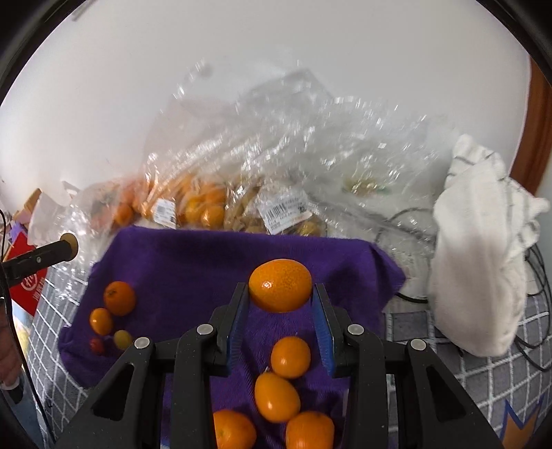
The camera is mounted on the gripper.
Query: Which is at a greater distance from the camera, the purple towel or the large orange seen at (x=280, y=286)?
Result: The purple towel
Query: Determine whether the large orange seen at (x=280, y=286) is narrower than 2 centimetres. (yes/no)
Result: No
